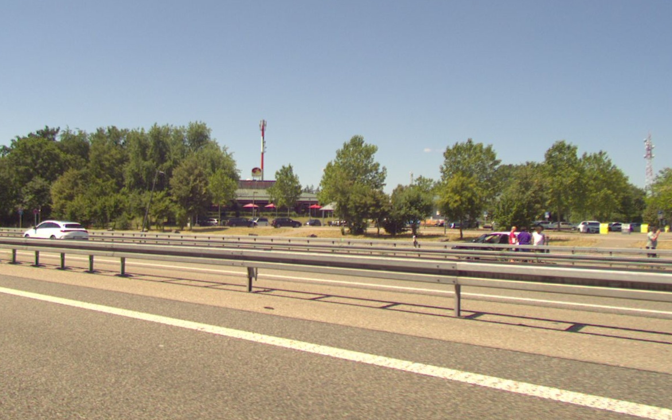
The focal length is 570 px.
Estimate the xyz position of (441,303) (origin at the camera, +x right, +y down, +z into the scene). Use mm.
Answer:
(1762, 1568, 10277)

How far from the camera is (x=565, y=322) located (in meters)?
8.57

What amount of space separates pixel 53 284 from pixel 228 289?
3.71 m

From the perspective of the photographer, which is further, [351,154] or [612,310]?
[351,154]

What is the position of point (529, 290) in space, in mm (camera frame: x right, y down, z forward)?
(2364, 968, 7588)

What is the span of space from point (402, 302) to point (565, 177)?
191ft

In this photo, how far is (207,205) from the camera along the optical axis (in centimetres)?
6256

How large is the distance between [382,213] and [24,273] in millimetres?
36979

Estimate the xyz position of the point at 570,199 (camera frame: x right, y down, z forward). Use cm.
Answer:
(2382, -111, 6359)

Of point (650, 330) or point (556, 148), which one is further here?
point (556, 148)

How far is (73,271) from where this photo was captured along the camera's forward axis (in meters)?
14.5

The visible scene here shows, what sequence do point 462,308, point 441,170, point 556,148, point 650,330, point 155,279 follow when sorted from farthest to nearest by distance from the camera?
point 441,170, point 556,148, point 155,279, point 462,308, point 650,330

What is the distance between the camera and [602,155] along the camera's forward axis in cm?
8326

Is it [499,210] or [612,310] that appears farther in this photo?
[499,210]

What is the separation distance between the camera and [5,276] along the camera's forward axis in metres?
12.7

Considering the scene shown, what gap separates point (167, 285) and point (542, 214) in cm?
3545

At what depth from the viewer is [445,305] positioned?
974 centimetres

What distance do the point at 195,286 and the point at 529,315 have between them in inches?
253

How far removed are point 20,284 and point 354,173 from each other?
2683 inches

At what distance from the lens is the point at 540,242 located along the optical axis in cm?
2851

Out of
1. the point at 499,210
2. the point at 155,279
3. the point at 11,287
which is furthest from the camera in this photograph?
the point at 499,210

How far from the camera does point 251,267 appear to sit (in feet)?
33.2

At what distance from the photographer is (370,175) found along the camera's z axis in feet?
266
